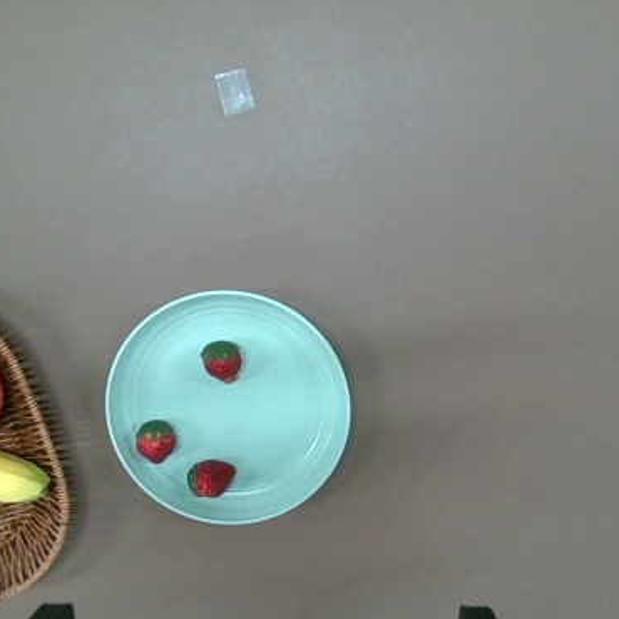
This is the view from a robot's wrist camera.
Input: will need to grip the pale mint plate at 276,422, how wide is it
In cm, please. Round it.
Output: About 20 centimeters
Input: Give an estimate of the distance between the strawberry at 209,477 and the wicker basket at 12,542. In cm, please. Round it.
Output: About 19 centimeters
